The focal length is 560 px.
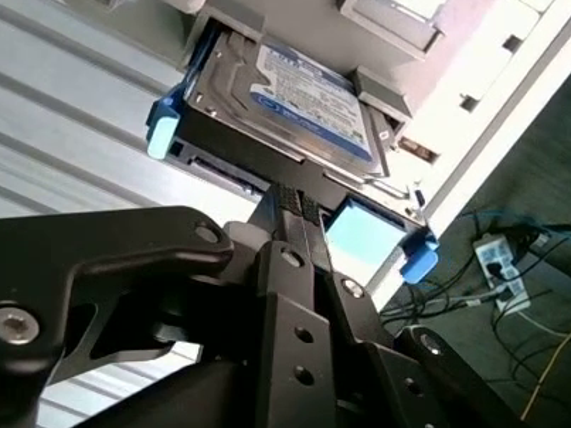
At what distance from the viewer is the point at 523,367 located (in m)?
1.54

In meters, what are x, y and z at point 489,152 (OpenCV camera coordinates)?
(0.130, -0.039, 0.370)

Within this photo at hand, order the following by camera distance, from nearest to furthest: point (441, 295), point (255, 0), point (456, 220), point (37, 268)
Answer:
point (37, 268) < point (255, 0) < point (456, 220) < point (441, 295)

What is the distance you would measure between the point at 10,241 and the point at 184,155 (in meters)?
0.13

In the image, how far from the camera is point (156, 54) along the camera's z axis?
34.2cm

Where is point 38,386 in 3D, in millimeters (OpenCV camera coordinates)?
(-32, 22, 68)

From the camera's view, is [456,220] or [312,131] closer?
[312,131]

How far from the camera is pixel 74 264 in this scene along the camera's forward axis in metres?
0.09

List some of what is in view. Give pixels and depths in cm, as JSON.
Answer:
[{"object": "disk", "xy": [284, 94], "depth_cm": 25.1}]

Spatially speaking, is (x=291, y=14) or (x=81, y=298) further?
(x=291, y=14)

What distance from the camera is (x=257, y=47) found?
0.29 metres

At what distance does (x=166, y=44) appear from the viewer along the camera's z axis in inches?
13.15

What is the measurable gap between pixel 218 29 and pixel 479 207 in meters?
1.14

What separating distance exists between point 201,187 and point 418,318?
119.2cm

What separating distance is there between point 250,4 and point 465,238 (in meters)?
1.14

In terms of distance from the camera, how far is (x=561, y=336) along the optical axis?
147.4 centimetres

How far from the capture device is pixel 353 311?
11.9 cm

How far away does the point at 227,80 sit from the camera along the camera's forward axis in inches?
9.12
